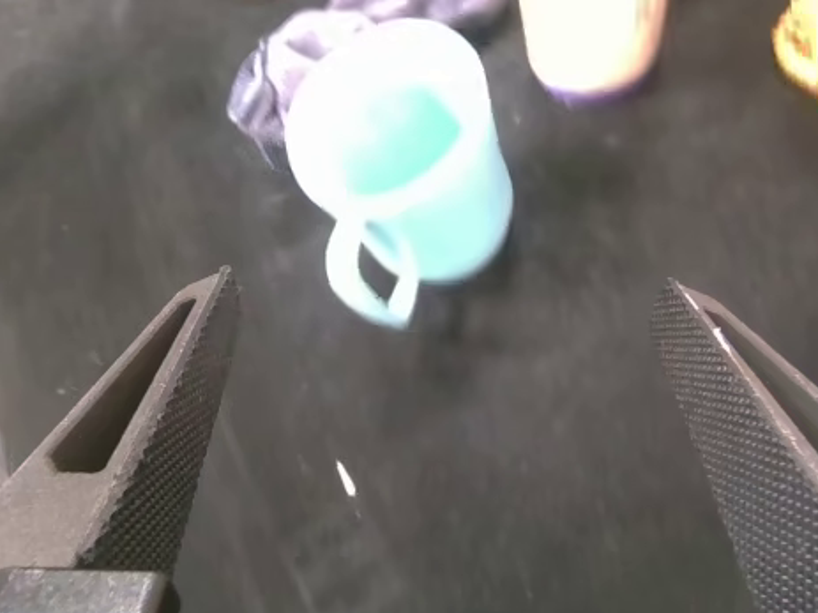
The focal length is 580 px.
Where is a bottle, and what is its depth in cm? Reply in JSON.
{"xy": [592, 37], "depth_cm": 25.0}
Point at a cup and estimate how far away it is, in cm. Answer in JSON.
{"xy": [384, 80], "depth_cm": 22.6}
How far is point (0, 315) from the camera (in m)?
0.392
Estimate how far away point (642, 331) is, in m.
0.244
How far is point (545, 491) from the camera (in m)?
0.240
